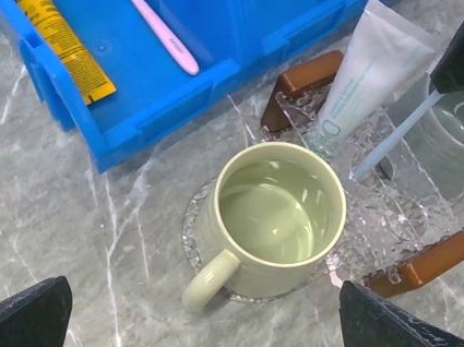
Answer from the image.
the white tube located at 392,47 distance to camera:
286 mm.
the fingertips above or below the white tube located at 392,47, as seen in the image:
Below.
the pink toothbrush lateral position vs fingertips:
Left: 52 mm.
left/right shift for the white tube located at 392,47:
Right: 108 mm.
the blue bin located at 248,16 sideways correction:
Right: 23 mm.
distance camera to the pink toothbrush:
438 mm.
